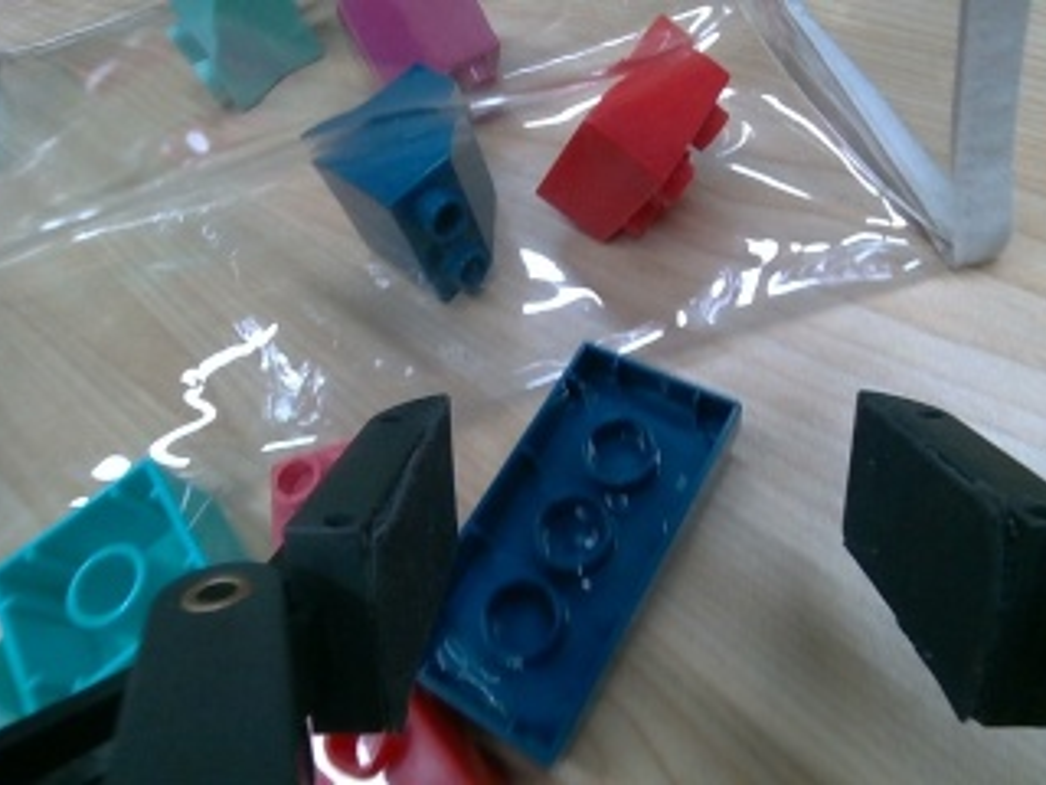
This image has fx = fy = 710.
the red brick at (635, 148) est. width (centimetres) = 2.2
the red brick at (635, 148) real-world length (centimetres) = 4.1
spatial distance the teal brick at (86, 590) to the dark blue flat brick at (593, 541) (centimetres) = 8.4
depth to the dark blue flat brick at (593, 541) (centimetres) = 11.8
